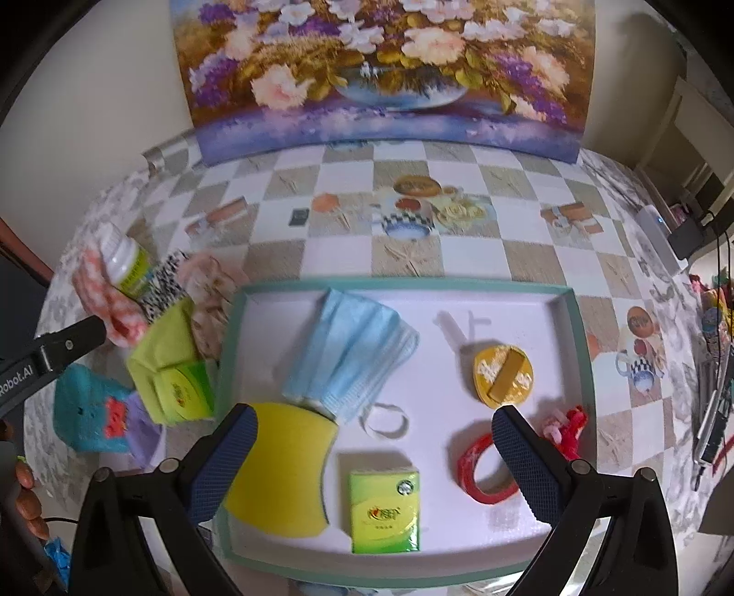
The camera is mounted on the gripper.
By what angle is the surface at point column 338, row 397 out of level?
around 47 deg
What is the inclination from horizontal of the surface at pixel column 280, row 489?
around 9 deg
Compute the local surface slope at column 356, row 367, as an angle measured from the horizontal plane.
around 26 deg
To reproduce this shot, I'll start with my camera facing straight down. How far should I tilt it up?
around 26 deg
